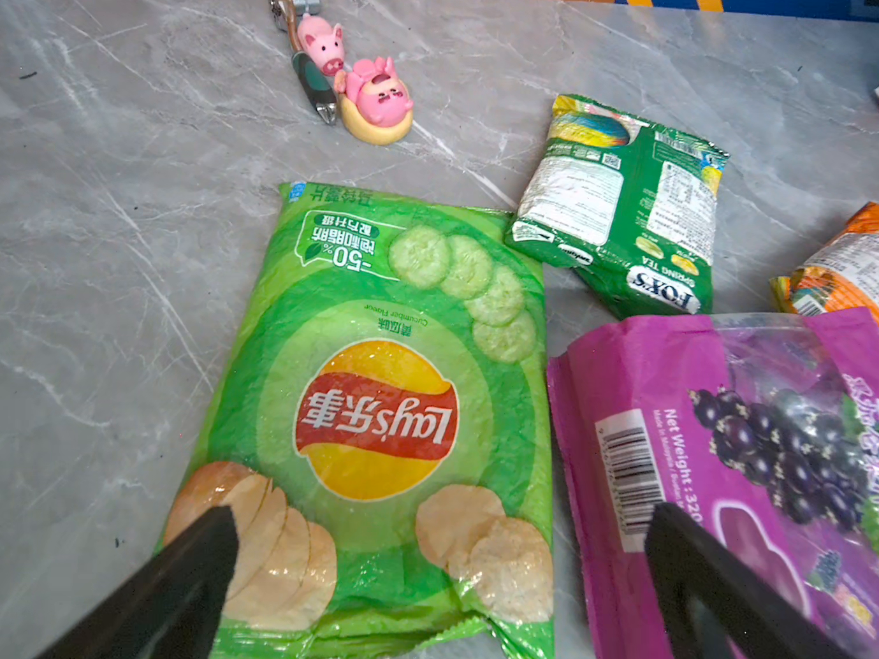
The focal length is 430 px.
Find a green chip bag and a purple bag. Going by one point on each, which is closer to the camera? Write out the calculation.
Green chip bag: at (376, 306), depth ≈ 23.9 cm
Purple bag: at (808, 439), depth ≈ 18.0 cm
Compare the depths: 18.0 < 23.9
Closer: purple bag
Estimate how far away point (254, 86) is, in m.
0.34
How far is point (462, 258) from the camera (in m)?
0.26
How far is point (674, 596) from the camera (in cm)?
8.7
